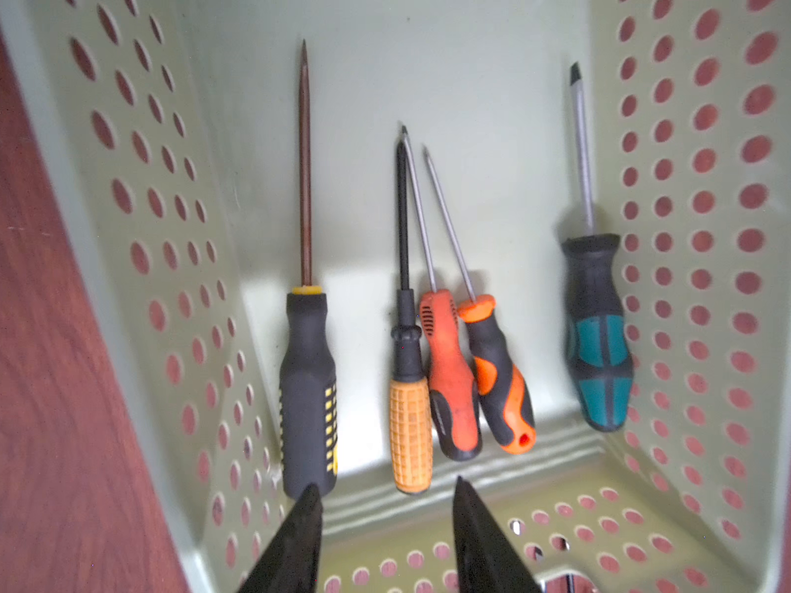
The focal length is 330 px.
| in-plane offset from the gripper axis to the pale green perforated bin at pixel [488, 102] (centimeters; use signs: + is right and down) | 5, -10 |
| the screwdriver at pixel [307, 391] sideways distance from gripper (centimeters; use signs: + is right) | -4 |
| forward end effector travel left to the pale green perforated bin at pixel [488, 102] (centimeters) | 12 |
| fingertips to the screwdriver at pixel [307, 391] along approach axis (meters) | 0.06 |
